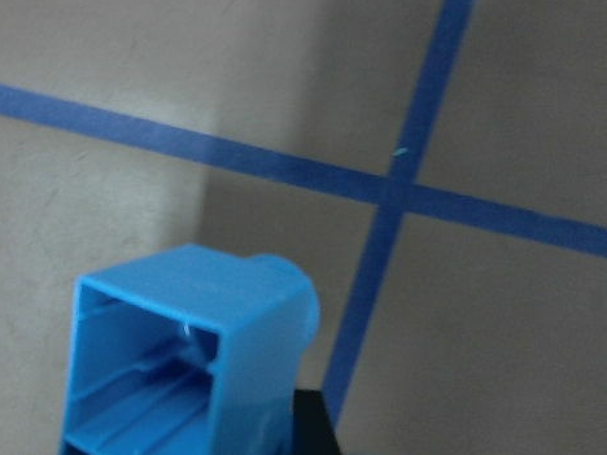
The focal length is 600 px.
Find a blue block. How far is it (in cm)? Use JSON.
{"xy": [184, 359], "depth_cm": 15.5}
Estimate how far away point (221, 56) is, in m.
0.20
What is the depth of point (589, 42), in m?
0.20
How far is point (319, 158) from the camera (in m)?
0.21
